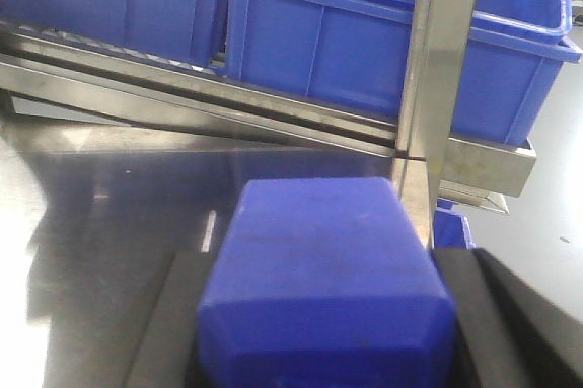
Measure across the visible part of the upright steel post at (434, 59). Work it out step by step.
Real span ~ 6.6 cm
Edge pixels: (408, 54), (462, 65)
Span in pixels = sqrt((462 - 408)**2 + (65 - 54)**2) = 55 px
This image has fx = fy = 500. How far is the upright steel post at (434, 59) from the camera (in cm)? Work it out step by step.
Distance = focal length * real span / span in pixels = 500 * 6.6 / 55 = 60.0 cm
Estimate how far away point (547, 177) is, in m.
2.46
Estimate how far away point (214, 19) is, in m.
0.76
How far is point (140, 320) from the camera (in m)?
0.09
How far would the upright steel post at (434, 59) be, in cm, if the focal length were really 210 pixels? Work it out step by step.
Distance = focal length * real span / span in pixels = 210 * 6.6 / 55 = 25.2 cm
